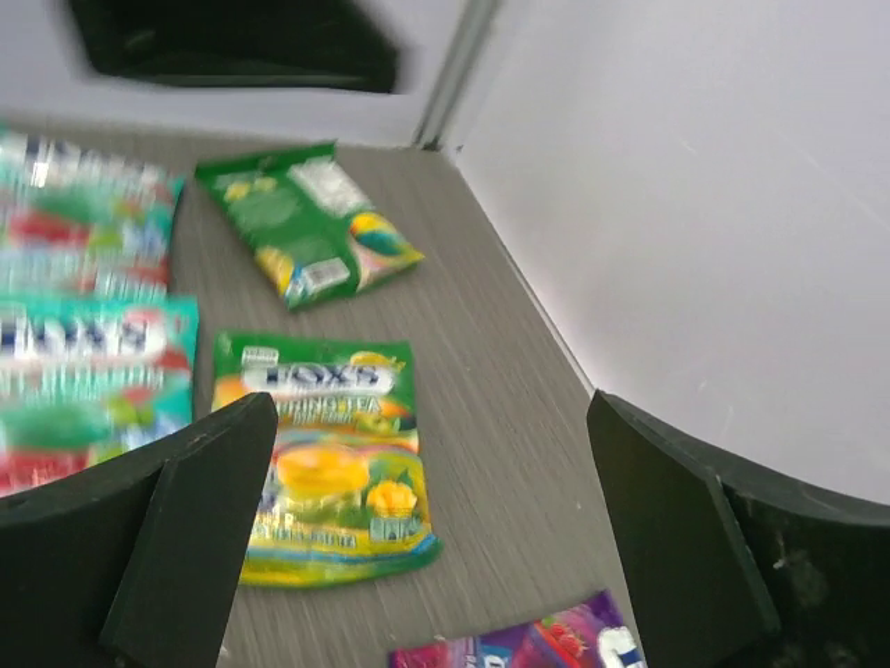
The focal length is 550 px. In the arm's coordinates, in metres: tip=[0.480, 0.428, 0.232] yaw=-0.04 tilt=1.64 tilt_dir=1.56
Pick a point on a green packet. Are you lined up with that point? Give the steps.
Green packet: pixel (316, 235)
Spot straight below the gripper: (286, 623)
Gap right in the image: about -0.038 m, after correcting for the viewing angle (in raw pixels, the point is right of the landing spot)
Gap up in the image: about 0.275 m
Image right, in the arm's axes = (cos(yaw), sin(yaw)) = (cos(-0.04), sin(-0.04)) = (0.999, -0.040)
Image up, in the arm's axes = (-sin(yaw), cos(yaw)) = (0.040, 0.999)
Move = gap right * image right + gap up * image up = -0.038 * (0.999, -0.040) + 0.275 * (0.040, 0.999) = (-0.027, 0.276) m
Target = tip + move = (0.480, 0.428) + (-0.027, 0.276) = (0.453, 0.704) m
Length of the move = sqrt((-0.027)^2 + 0.276^2) = 0.277 m
Lined up (within 0.02 m)? 0.277 >= 0.02, so no
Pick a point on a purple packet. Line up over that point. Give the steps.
Purple packet: pixel (586, 636)
Spot straight below the gripper: (286, 623)
Gap right in the image: about 0.166 m
Gap up in the image: about 0.005 m, after correcting for the viewing angle (in raw pixels, the point is below the landing spot)
Image right, in the arm's axes = (cos(yaw), sin(yaw)) = (cos(-0.04), sin(-0.04)) = (0.999, -0.040)
Image up, in the arm's axes = (-sin(yaw), cos(yaw)) = (0.040, 0.999)
Move = gap right * image right + gap up * image up = 0.166 * (0.999, -0.040) + 0.005 * (0.040, 0.999) = (0.166, -0.002) m
Target = tip + move = (0.480, 0.428) + (0.166, -0.002) = (0.646, 0.426) m
Length of the move = sqrt(0.166^2 + (-0.002)^2) = 0.166 m
Lined up before the move (within 0.02 m)? 0.166 >= 0.02, so no
